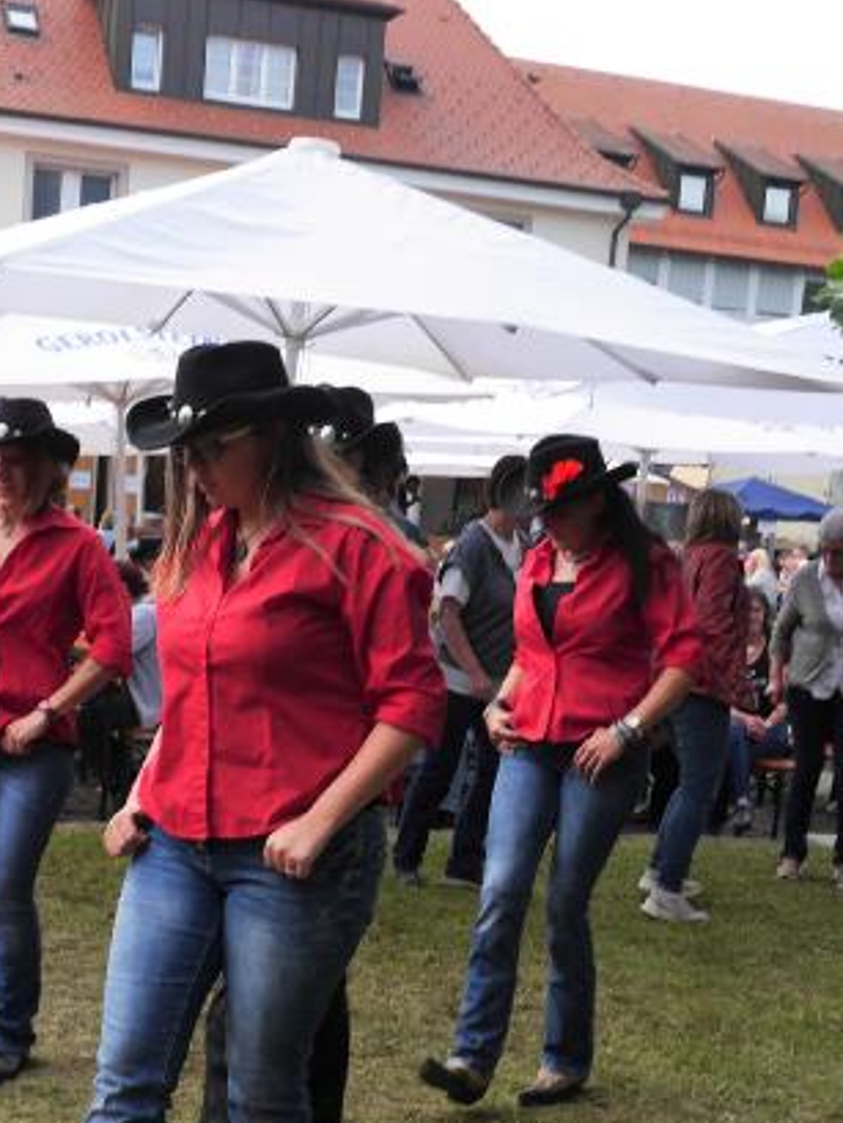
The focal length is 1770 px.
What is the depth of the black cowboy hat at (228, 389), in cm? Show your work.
Edges: (123, 428), (328, 396)
True span: about 34.0 cm
Span in the image = sqrt((328 - 123)^2 + (428 - 396)^2) = 207 px
Depth = focal length * true span / span in the image = 1770 * 34.0 / 207 = 290.7 cm
